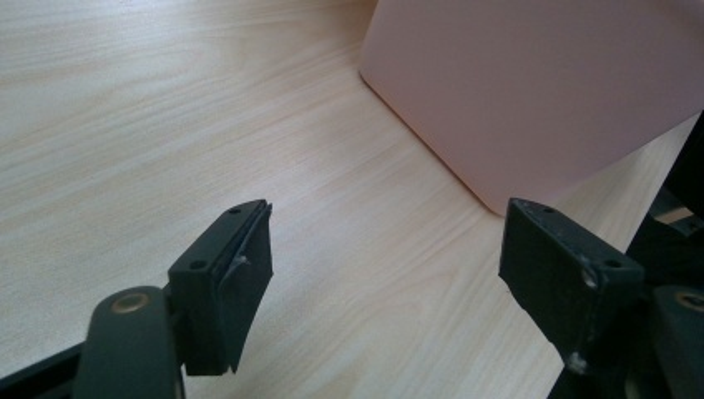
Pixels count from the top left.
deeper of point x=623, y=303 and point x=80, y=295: Point x=80, y=295.
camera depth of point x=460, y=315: 18.6 cm.
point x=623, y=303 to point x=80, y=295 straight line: 17.0 cm.
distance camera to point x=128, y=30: 20.3 cm.
